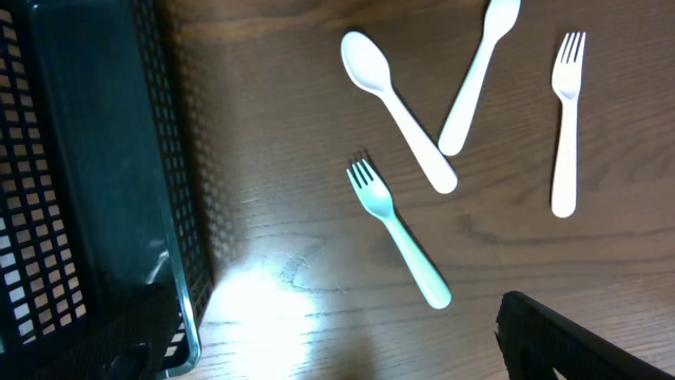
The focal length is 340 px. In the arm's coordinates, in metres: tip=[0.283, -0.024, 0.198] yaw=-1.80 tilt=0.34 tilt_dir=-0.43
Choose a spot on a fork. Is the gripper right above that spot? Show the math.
Fork: pixel (373, 194)
Spot straight below the gripper: (318, 205)
Error right in the picture ~ 0.048 m
Error up in the picture ~ 0.010 m
Picture right, in the arm's axes = (cos(yaw), sin(yaw)) = (cos(-1.80), sin(-1.80)) = (-0.227, -0.974)
Picture up, in the arm's axes = (-sin(yaw), cos(yaw)) = (0.974, -0.227)
Move = error right * picture right + error up * picture up = 0.048 * (-0.227, -0.974) + 0.010 * (0.974, -0.227) = (-0.001, -0.049) m
New position = tip + move = (0.283, -0.024) + (-0.001, -0.049) = (0.282, -0.073) m
Distance to move = sqrt((-0.001)**2 + (-0.049)**2) = 0.049 m
Lined up (within 0.02 m)? 0.049 >= 0.02, so no
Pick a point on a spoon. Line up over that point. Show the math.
Spoon: pixel (366, 64)
Spot straight below the gripper: (318, 205)
Error right in the picture ~ 0.039 m
Error up in the picture ~ 0.119 m
Picture right, in the arm's axes = (cos(yaw), sin(yaw)) = (cos(-1.80), sin(-1.80)) = (-0.227, -0.974)
Picture up, in the arm's axes = (-sin(yaw), cos(yaw)) = (0.974, -0.227)
Move = error right * picture right + error up * picture up = 0.039 * (-0.227, -0.974) + 0.119 * (0.974, -0.227) = (0.107, -0.065) m
New position = tip + move = (0.283, -0.024) + (0.107, -0.065) = (0.390, -0.089) m
Distance to move = sqrt(0.107**2 + (-0.065)**2) = 0.125 m
Lined up before moving (within 0.02 m)? 0.125 >= 0.02, so no
